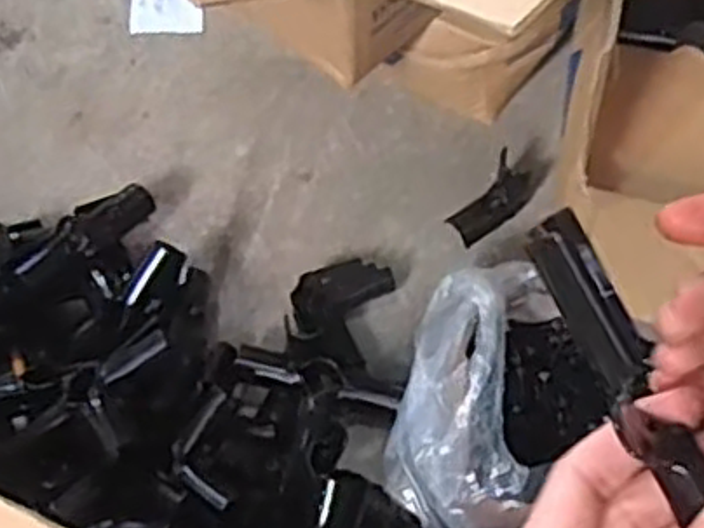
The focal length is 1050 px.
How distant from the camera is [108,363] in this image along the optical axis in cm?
74.5

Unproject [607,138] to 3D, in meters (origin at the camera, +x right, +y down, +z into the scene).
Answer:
(0.215, -0.106, 0.876)

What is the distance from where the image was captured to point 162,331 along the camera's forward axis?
2.467ft

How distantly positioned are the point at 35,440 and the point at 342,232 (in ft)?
0.952

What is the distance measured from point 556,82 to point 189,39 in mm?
338

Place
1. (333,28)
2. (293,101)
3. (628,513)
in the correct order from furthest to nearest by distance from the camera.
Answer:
(293,101) → (333,28) → (628,513)

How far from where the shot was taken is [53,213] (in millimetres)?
908

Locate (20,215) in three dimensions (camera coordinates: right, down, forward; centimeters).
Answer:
(-27.8, -4.1, 90.4)

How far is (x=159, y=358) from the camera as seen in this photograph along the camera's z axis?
773 millimetres

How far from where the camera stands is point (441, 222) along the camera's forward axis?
2.922ft

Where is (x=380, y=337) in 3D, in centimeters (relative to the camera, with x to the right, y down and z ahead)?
(2.3, 5.9, 84.9)

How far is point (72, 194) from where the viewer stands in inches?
36.04

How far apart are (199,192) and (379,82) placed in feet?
0.619

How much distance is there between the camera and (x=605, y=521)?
0.339 meters

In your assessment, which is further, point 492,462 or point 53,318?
point 53,318

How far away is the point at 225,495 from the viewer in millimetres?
716

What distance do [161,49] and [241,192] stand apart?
0.561ft

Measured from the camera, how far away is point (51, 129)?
94.6 centimetres

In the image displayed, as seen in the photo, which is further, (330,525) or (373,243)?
(373,243)

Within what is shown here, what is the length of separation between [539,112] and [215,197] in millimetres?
293

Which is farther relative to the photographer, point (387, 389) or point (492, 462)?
point (387, 389)

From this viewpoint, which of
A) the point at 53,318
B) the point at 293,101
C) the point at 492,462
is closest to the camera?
the point at 492,462

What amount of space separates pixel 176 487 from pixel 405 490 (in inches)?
6.18
